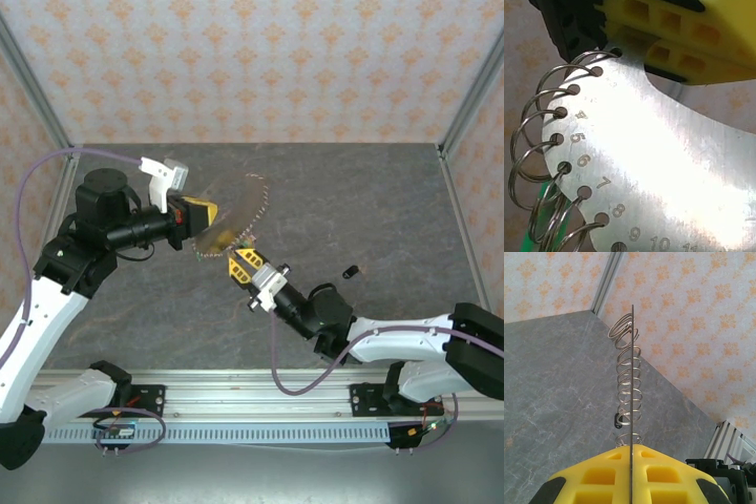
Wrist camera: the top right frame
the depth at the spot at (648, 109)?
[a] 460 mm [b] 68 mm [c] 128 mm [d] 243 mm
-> [c] 128 mm
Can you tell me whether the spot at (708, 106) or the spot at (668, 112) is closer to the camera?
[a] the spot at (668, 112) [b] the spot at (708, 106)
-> [a] the spot at (668, 112)
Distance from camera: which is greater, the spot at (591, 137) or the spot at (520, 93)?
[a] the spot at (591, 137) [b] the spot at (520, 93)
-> [b] the spot at (520, 93)
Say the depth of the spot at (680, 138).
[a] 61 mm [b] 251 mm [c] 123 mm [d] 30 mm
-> [c] 123 mm
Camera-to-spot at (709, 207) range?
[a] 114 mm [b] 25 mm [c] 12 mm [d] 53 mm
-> [a] 114 mm
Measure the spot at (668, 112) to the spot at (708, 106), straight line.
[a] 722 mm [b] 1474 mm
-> [a] 722 mm
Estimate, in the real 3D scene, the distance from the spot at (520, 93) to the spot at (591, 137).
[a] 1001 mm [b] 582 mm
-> [b] 582 mm
